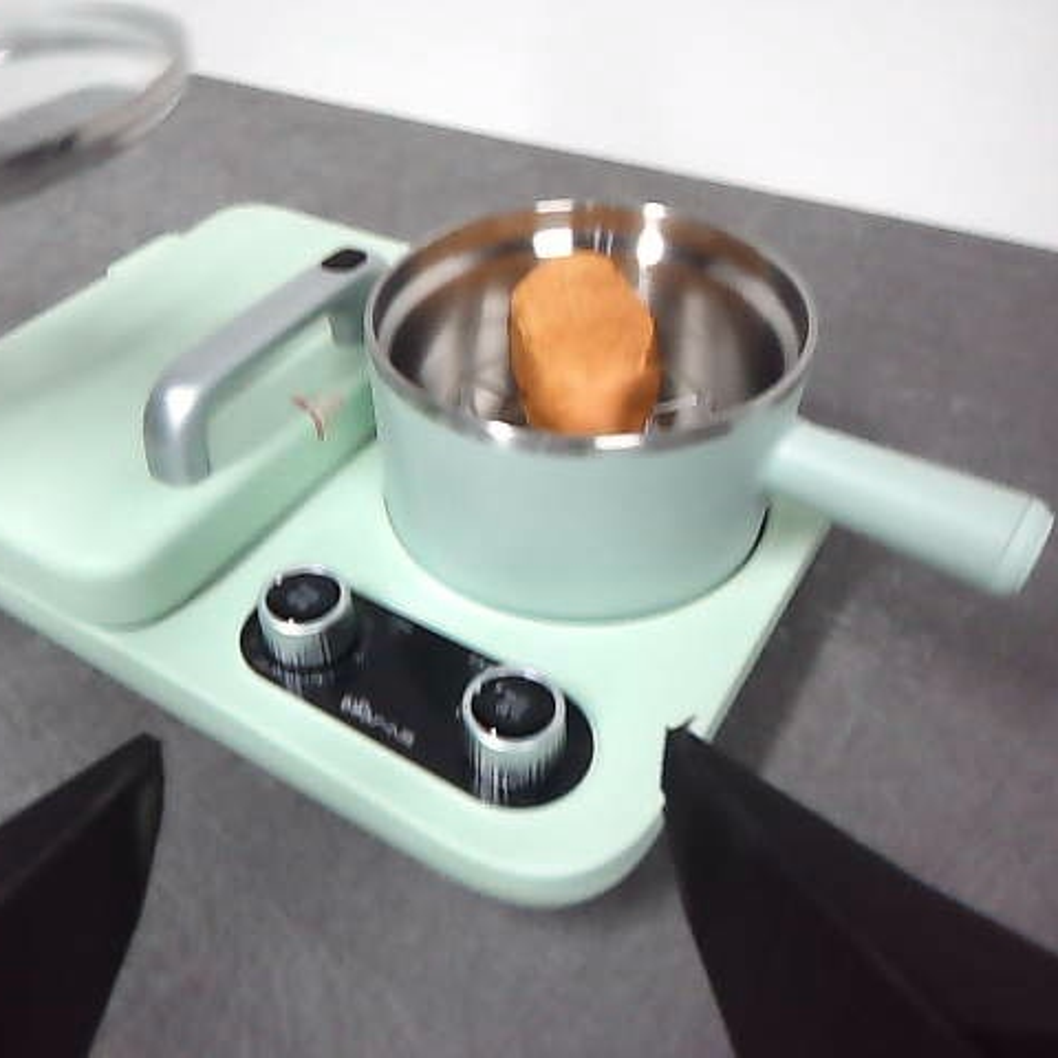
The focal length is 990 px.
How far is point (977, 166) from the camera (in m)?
0.639
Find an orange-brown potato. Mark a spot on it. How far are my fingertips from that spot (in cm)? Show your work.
Where the fingertips would meet: at (418, 764), depth ≈ 12.3 cm
Orange-brown potato: at (583, 342), depth ≈ 34.9 cm
Forward = object depth − fingertip depth = 34.9 − 12.3 = 22.6 cm
Right of the fingertips ≈ 6.0 cm
Down from the fingertips ≈ -9.4 cm
Total distance = √(forward² + right² + down²) = √(22.6² + 6.0² + (-9.4)²) = 25.2 cm
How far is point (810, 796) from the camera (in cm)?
36.5
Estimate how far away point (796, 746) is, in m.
0.381
